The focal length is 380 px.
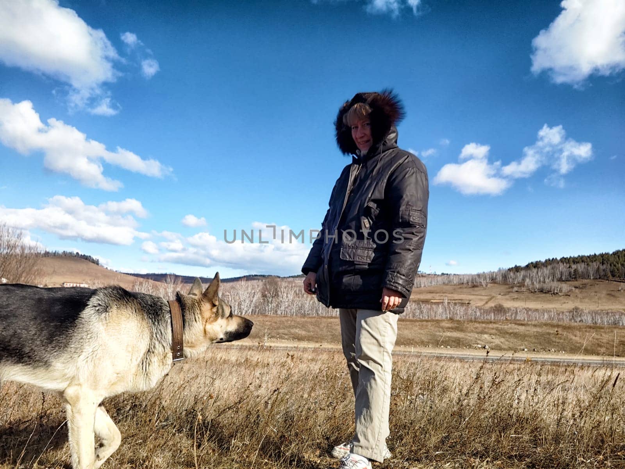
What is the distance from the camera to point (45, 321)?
3.25m

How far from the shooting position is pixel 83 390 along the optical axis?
10.3 ft

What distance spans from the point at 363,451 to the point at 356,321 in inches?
39.7

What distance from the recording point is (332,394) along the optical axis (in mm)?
5312

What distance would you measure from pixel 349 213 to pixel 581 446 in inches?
127

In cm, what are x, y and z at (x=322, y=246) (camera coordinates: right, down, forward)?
(10, 13, 418)

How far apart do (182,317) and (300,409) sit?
1.65 metres

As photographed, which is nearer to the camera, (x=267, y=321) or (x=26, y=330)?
(x=26, y=330)

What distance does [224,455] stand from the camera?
352cm

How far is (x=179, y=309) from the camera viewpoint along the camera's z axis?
12.8ft

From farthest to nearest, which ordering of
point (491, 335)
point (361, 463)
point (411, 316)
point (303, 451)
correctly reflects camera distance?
point (411, 316), point (491, 335), point (303, 451), point (361, 463)

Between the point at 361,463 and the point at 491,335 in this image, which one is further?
the point at 491,335

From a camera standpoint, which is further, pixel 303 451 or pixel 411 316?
pixel 411 316

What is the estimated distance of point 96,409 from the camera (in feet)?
10.4

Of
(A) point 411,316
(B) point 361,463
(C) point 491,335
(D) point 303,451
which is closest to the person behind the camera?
(B) point 361,463

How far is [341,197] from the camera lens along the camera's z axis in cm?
375

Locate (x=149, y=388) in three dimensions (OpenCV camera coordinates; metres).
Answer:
(-1.50, 1.42, 3.53)

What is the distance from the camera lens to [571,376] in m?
7.10

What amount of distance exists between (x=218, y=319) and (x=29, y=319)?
168 cm

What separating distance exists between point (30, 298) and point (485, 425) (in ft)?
15.1

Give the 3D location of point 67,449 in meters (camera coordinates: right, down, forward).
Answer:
(-2.28, 2.00, 3.57)

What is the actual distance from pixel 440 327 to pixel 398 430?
41.6 meters

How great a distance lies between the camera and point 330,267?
355 centimetres
